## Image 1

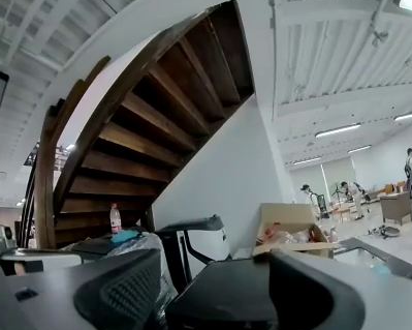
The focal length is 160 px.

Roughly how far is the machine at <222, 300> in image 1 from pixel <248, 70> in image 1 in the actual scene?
About 1.94 meters
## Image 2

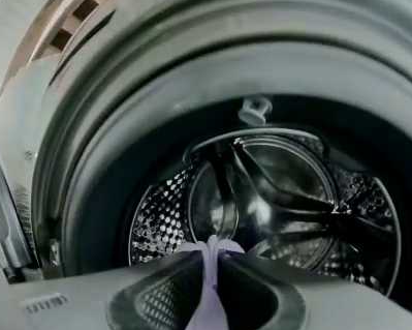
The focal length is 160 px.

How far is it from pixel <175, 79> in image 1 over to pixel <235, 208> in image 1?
About 1.44 meters
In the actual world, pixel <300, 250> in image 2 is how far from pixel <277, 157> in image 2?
About 0.31 meters
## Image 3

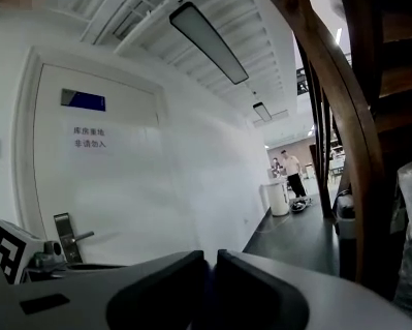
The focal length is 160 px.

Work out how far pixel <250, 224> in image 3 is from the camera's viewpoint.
About 2.35 meters
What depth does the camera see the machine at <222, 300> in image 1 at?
About 0.45 meters
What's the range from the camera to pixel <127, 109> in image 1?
About 0.99 meters
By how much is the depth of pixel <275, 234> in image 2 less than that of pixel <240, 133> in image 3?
2.71 meters
